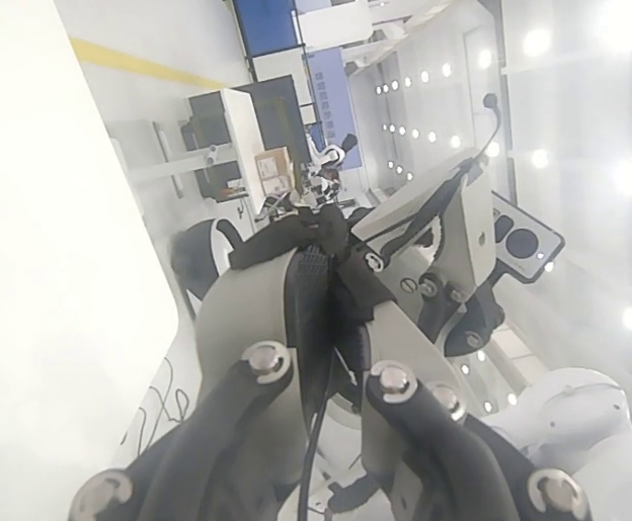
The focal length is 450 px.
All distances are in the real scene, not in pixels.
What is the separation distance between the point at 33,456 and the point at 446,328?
40.1 centimetres

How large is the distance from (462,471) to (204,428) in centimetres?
4.6

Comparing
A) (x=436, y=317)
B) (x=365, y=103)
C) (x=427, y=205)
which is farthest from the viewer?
(x=365, y=103)

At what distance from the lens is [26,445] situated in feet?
1.330

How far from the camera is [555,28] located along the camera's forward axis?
5.011 meters

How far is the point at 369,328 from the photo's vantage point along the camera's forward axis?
0.107 metres

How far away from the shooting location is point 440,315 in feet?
0.602

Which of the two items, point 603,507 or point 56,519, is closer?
point 603,507

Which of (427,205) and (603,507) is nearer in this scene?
(427,205)

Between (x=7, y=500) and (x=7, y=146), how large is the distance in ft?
1.082

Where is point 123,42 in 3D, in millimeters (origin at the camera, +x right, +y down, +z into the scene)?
(-1046, -1195, 2569)

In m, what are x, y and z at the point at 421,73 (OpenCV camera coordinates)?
(1.604, -2.763, 6.617)

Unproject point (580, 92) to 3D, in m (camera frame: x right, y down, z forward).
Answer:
(2.925, -1.834, 4.792)

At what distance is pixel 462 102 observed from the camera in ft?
21.652

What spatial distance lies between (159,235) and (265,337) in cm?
251.8

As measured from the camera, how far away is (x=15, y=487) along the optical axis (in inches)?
15.08

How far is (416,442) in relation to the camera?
8.0cm

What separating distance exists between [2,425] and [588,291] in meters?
5.846

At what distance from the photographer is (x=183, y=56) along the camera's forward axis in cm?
367.3

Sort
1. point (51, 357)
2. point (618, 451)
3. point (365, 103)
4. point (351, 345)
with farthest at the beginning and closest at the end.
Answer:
point (365, 103), point (51, 357), point (618, 451), point (351, 345)

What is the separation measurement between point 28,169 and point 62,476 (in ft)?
1.030

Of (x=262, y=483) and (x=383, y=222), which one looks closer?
(x=262, y=483)

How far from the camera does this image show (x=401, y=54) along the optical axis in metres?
6.606
